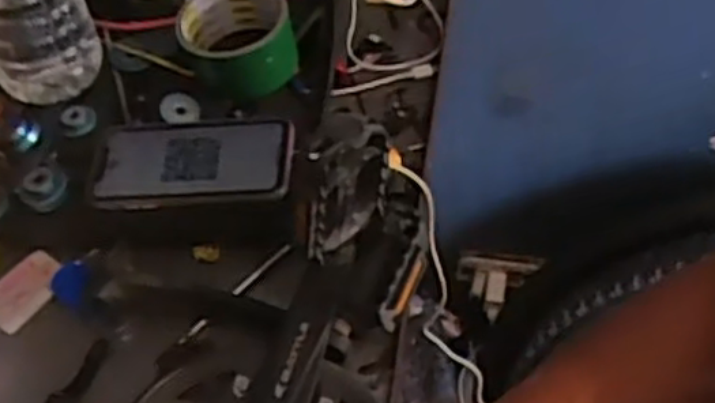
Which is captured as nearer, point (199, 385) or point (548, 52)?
point (199, 385)

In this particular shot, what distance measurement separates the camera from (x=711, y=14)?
992 millimetres

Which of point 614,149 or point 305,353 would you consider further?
point 614,149

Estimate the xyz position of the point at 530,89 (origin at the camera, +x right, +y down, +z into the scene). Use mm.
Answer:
(196, -125, 1089)

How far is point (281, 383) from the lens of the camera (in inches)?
22.56

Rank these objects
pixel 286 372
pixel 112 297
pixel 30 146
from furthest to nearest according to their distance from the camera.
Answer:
pixel 30 146, pixel 112 297, pixel 286 372

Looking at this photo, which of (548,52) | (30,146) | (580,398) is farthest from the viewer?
(548,52)

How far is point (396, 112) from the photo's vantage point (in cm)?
78.7

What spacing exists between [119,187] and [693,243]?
667mm

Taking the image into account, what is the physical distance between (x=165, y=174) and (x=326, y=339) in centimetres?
17.7

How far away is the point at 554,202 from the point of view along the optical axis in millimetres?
1219

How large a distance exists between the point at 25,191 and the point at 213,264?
0.149 meters

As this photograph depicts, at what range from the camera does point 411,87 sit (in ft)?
2.683

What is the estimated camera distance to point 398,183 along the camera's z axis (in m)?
0.725

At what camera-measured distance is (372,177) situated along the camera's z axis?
2.026ft

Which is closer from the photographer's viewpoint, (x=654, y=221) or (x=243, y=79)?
(x=243, y=79)

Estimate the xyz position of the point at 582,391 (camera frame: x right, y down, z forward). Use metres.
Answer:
(0.104, 0.089, 0.430)

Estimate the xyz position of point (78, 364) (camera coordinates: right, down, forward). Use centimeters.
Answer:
(-20.7, 12.1, 66.2)

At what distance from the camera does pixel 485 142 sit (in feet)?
3.750

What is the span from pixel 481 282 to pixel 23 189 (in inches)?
31.89

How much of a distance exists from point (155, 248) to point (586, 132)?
62.5 centimetres

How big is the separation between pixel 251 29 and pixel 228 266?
0.201m

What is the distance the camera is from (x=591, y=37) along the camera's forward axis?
3.426 ft
